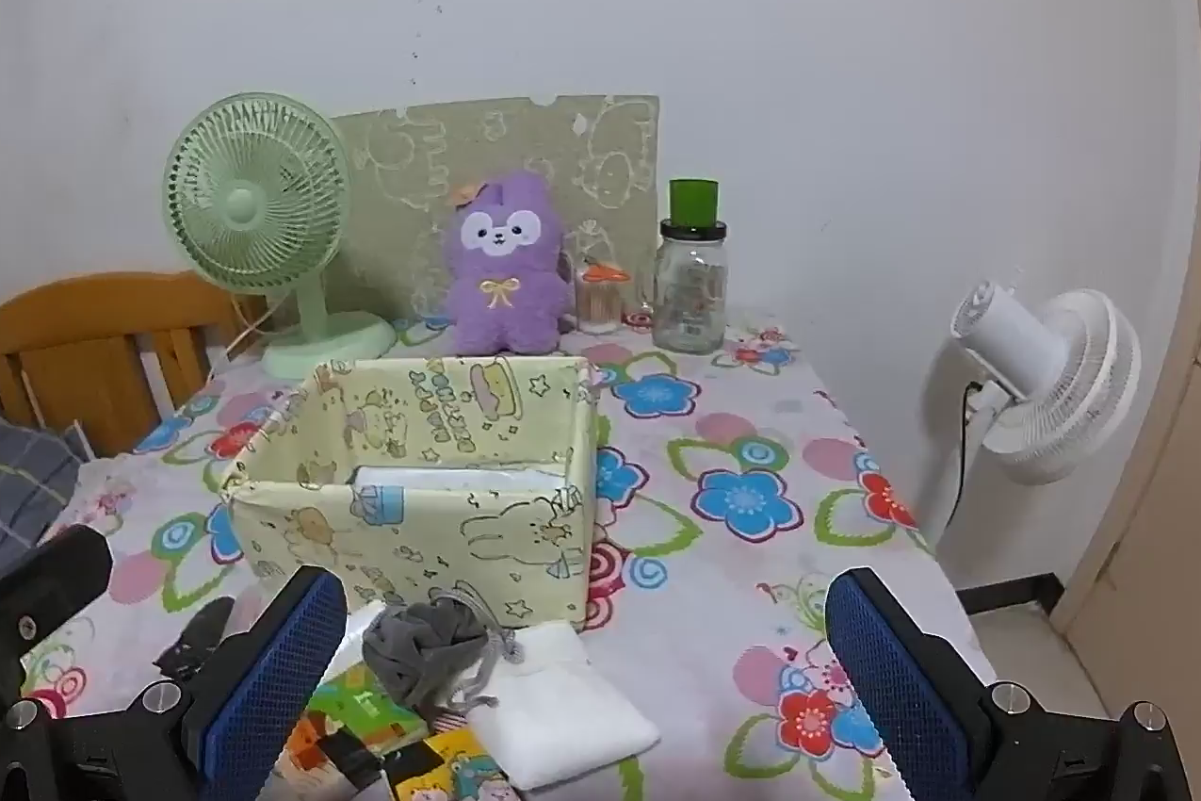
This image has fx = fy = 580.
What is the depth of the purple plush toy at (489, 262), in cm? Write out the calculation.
True size ≈ 12.3 cm
Edges: (449, 263), (558, 261)
Apparent size = √((558 - 449)² + (263 - 261)²) = 109 px
Depth = focal length · true size / apparent size = 580 · 12.3 / 109 = 65.4 cm
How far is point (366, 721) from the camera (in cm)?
22.3
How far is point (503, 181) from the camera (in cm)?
66.7
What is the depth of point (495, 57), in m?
0.61
